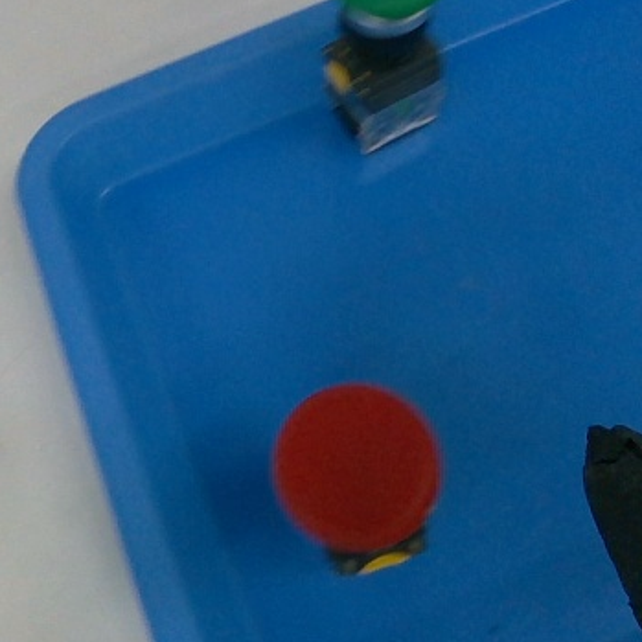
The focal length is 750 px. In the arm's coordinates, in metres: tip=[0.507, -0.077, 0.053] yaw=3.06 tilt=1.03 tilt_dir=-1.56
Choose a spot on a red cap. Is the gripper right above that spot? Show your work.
Red cap: at (357, 460)
Where the gripper would land: (321, 540)
Gap right in the image ≈ 0.009 m
Gap up in the image ≈ 0.016 m
Image right, in the arm's axes = (cos(yaw), sin(yaw)) = (cos(3.06), sin(3.06)) = (-0.997, 0.082)
Image up, in the arm's axes = (-sin(yaw), cos(yaw)) = (-0.082, -0.997)
Move = gap right × image right + gap up × image up = 0.009 × (-0.997, 0.082) + 0.016 × (-0.082, -0.997) = (-0.010, -0.015) m
Target = tip + move = (0.507, -0.077) + (-0.010, -0.015) = (0.497, -0.092) m
Length of the move = √((-0.010)² + (-0.015)²) = 0.018 m
Lined up (within 0.02 m)? 0.018 < 0.02, so yes
